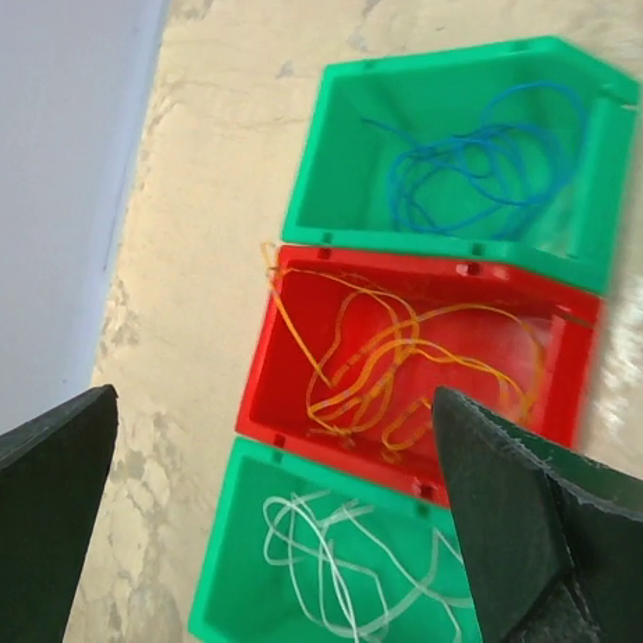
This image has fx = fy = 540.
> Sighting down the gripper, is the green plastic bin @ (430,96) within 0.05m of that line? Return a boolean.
False
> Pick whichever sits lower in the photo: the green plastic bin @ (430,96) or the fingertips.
The fingertips
